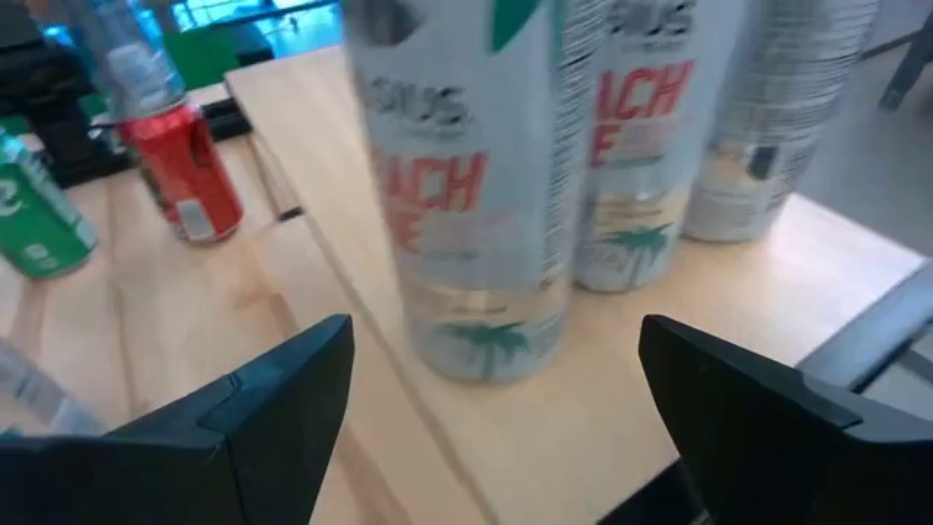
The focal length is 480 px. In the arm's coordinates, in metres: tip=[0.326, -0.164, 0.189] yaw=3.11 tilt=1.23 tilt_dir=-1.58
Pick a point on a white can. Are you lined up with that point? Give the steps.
White can: at (808, 37)
Going straight down, the gripper lands at: (512, 444)
Error right in the picture ~ 0.093 m
Error up in the picture ~ 0.076 m
Picture right, in the arm's axes = (cos(yaw), sin(yaw)) = (cos(3.11), sin(3.11)) = (-1.000, 0.032)
Picture up, in the arm's axes = (-sin(yaw), cos(yaw)) = (-0.032, -1.000)
Move = error right * picture right + error up * picture up = 0.093 * (-1.000, 0.032) + 0.076 * (-0.032, -1.000) = (-0.095, -0.073) m
Target = tip + move = (0.326, -0.164) + (-0.095, -0.073) = (0.231, -0.237) m
Distance to move = sqrt((-0.095)**2 + (-0.073)**2) = 0.120 m
Lined up (within 0.02 m)? 0.120 >= 0.02, so no
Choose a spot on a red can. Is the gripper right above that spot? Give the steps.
Red can: at (166, 137)
Going straight down, the gripper lands at: (512, 444)
Error right in the picture ~ -0.252 m
Error up in the picture ~ 0.271 m
Picture right, in the arm's axes = (cos(yaw), sin(yaw)) = (cos(3.11), sin(3.11)) = (-1.000, 0.032)
Picture up, in the arm's axes = (-sin(yaw), cos(yaw)) = (-0.032, -1.000)
Move = error right * picture right + error up * picture up = -0.252 * (-1.000, 0.032) + 0.271 * (-0.032, -1.000) = (0.243, -0.279) m
Target = tip + move = (0.326, -0.164) + (0.243, -0.279) = (0.569, -0.443) m
Distance to move = sqrt(0.243**2 + (-0.279)**2) = 0.370 m
Lined up (within 0.02 m)? 0.370 >= 0.02, so no
